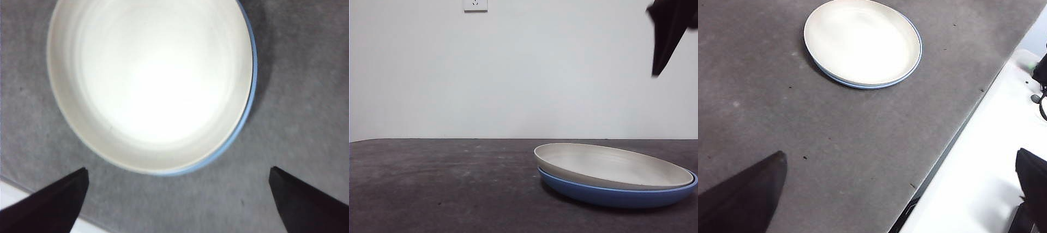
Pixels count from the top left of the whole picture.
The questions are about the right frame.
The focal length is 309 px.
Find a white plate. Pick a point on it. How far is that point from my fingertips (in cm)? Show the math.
Where the fingertips would meet: pixel (904, 158), depth ≈ 12.3 cm
White plate: pixel (861, 42), depth ≈ 56.8 cm
Ahead = object depth − fingertip depth = 56.8 − 12.3 = 44.5 cm
Right of the fingertips ≈ -7.6 cm
Down from the fingertips ≈ -10.6 cm
Distance = √(ahead² + right² + down²) = √(44.5² + (-7.6)² + (-10.6)²) = 46.4 cm
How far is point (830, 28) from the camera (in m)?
0.567
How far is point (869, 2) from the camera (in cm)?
60.7
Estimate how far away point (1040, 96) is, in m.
0.577
